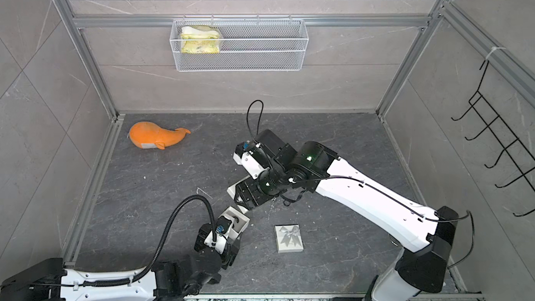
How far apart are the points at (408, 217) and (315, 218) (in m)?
0.51
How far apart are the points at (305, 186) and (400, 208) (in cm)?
14.9
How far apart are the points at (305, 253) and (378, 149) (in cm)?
53.5
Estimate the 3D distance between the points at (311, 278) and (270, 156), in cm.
47.4
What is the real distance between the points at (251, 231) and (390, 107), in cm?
82.7
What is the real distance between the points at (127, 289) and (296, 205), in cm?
59.2
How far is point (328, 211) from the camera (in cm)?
94.0
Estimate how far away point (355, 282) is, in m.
0.80
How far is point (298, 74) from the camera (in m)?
1.11
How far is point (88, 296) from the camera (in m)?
0.48
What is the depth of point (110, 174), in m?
1.04
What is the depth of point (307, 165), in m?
0.49
